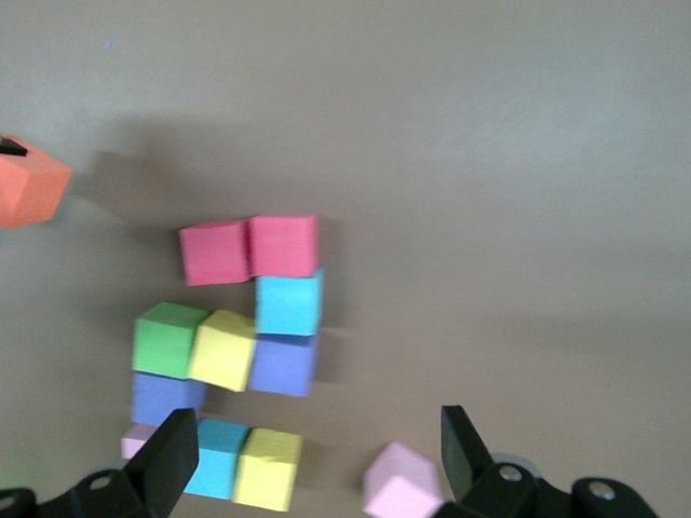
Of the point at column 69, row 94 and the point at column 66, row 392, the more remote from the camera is the point at column 66, row 392.
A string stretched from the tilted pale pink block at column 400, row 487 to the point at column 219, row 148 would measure 16.9 inches.
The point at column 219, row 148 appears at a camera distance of 18.2 inches.
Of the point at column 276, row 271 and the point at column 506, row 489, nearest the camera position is the point at column 506, row 489.
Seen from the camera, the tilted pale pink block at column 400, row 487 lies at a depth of 18.3 inches.
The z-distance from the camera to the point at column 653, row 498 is 20.4 inches.
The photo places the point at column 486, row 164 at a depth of 17.8 inches.
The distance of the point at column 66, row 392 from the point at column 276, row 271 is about 13.7 inches.
